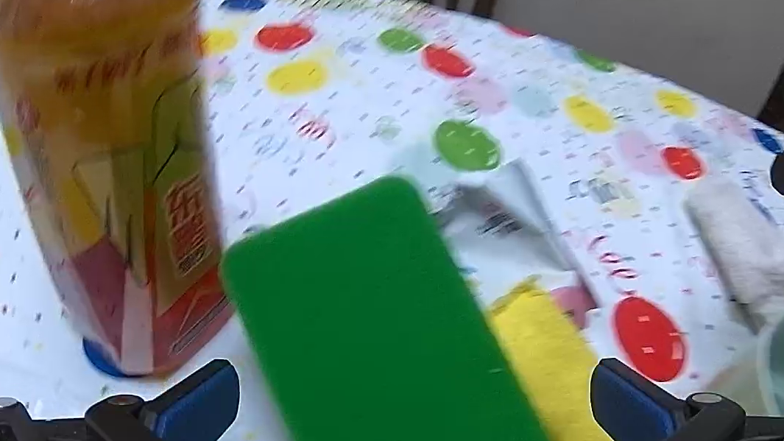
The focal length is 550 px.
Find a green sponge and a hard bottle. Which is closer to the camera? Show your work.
Green sponge: pixel (384, 345), depth ≈ 15.8 cm
Hard bottle: pixel (104, 155), depth ≈ 12.4 cm
Depths: 12.4 < 15.8
Closer: hard bottle
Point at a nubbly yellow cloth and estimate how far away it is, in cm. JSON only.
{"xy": [556, 382], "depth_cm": 18.8}
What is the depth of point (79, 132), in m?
0.12
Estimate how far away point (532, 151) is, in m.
0.34
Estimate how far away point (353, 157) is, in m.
0.31
